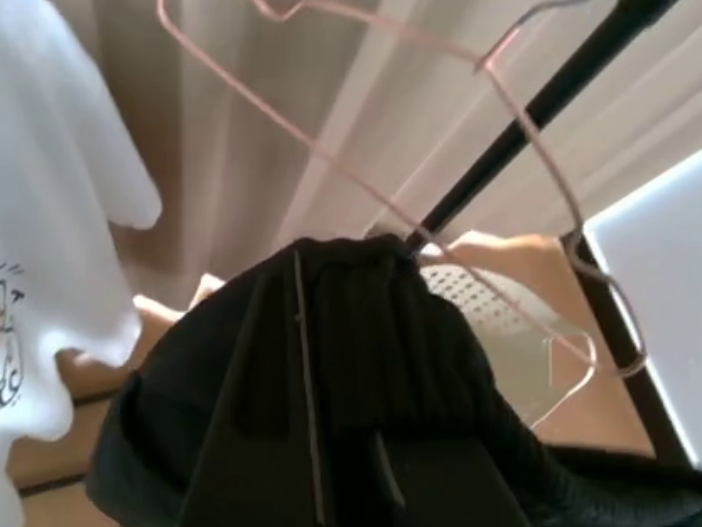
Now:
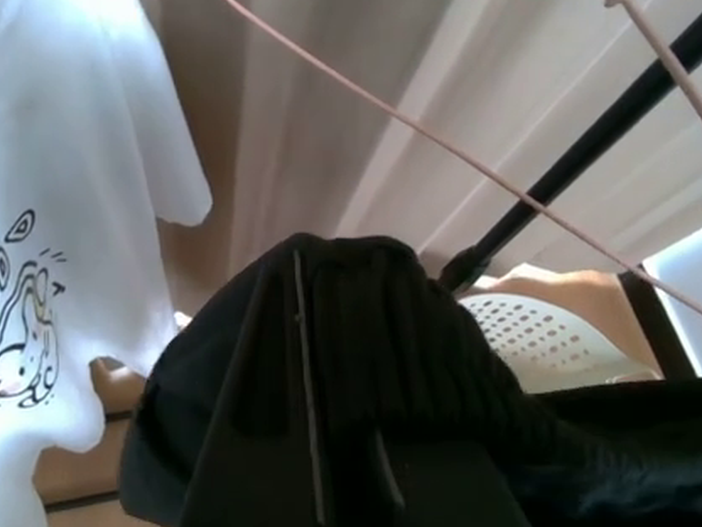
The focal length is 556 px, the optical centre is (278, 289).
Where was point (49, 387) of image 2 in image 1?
[15, 389]
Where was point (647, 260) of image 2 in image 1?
[586, 223]
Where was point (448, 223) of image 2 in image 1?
[394, 202]
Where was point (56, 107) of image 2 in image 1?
[0, 143]
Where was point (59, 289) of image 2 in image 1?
[19, 296]
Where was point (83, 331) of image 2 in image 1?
[45, 331]
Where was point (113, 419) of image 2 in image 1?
[81, 404]
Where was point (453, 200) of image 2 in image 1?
[397, 180]
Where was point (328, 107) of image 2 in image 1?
[270, 103]
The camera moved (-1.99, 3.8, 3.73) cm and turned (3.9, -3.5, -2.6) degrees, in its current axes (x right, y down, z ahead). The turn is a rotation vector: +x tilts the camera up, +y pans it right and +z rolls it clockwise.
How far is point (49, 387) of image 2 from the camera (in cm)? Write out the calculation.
Same point in image 1: (15, 389)
Lens distortion: small
Corrected for the turn = (15, 389) rotated by (-3.9, 3.5, 2.6) degrees = (47, 414)
Shift in y = 414 - 387 = 27 px
Pixels from centre = 414 - 289 = 125 px
Depth = (focal length × move down - pixels from centre × move ahead) / shift = (556 × 3.8 - 125 × 3.73) / 27 = (2112.8 - 466.25) / 27 = 1646.55 / 27 = 61.0 cm
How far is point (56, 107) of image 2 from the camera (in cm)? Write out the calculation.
Same point in image 1: (0, 143)
Lens distortion: small
Corrected for the turn = (0, 143) rotated by (-3.9, 3.5, 2.6) degrees = (51, 175)
Shift in y = 175 - 107 = 68 px
Pixels from centre = 175 - 289 = -114 px
Depth = (focal length × move down - pixels from centre × move ahead) / shift = (556 × 3.8 - (-114) × 3.73) / 68 = (2112.8 - (-425.22)) / 68 = 2538.02 / 68 = 37.3 cm
